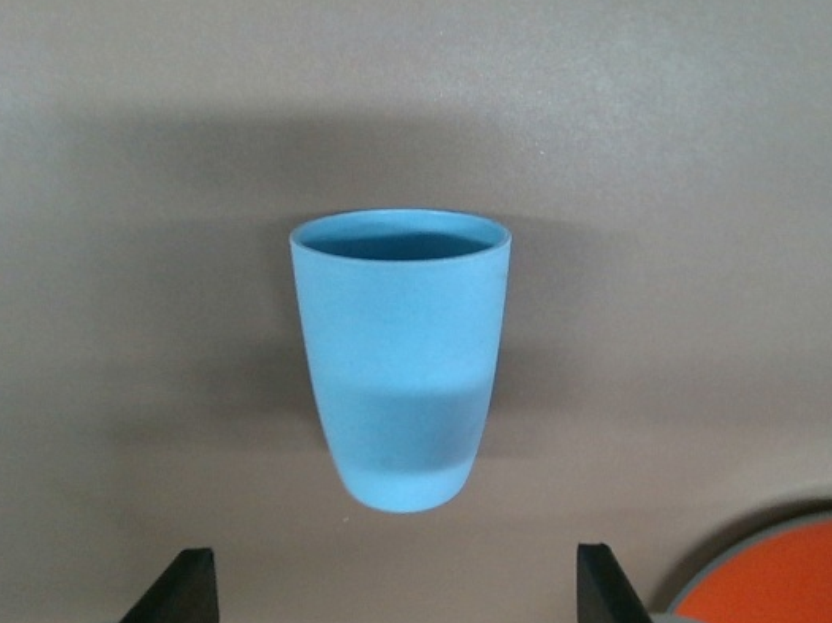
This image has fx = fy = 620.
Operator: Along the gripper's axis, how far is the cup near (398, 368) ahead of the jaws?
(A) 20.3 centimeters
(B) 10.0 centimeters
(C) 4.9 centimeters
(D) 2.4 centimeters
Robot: (C) 4.9 centimeters
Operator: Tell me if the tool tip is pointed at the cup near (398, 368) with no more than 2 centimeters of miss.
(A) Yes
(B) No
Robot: (B) No
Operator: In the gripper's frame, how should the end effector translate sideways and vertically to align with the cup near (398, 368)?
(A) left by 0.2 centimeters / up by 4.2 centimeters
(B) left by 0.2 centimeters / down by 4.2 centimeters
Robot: (A) left by 0.2 centimeters / up by 4.2 centimeters
